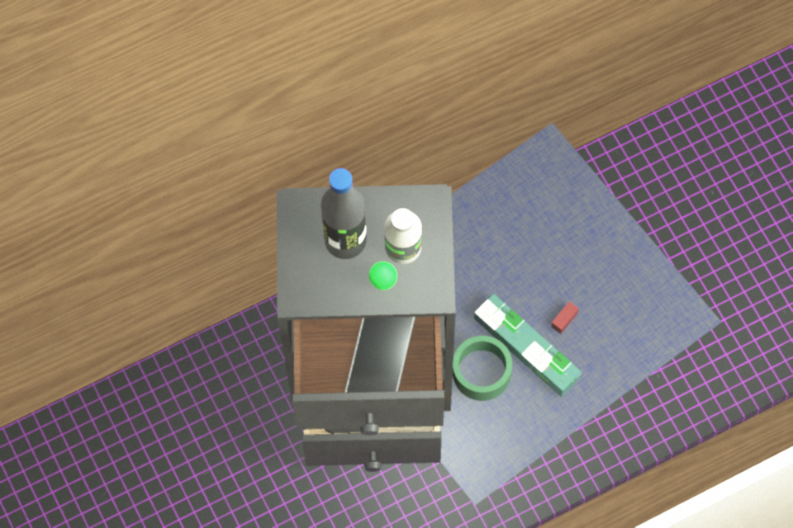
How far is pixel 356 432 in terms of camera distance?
3.798m

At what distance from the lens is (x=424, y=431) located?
380.6cm

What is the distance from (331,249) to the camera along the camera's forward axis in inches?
133.37

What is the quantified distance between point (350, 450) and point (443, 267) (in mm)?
440

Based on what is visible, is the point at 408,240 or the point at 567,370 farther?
the point at 567,370

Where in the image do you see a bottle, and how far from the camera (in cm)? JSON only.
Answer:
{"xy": [344, 217], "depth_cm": 326.4}

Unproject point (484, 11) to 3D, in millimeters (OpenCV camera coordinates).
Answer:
(176, -506, 4791)

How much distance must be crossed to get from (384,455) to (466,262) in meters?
0.375

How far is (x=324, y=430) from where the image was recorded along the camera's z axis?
12.494 feet

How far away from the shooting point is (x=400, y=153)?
4687 millimetres

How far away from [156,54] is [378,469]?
53.53 inches

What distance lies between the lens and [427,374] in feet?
11.509

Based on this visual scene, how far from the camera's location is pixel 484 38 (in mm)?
4771

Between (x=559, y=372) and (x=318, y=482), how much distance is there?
0.422 m

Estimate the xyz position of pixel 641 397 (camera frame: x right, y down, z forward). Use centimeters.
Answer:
(39.3, 21.4, 384.0)

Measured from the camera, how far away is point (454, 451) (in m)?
3.811

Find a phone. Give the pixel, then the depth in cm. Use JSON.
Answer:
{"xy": [380, 355], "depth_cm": 351.0}

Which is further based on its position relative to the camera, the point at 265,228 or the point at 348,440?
the point at 265,228
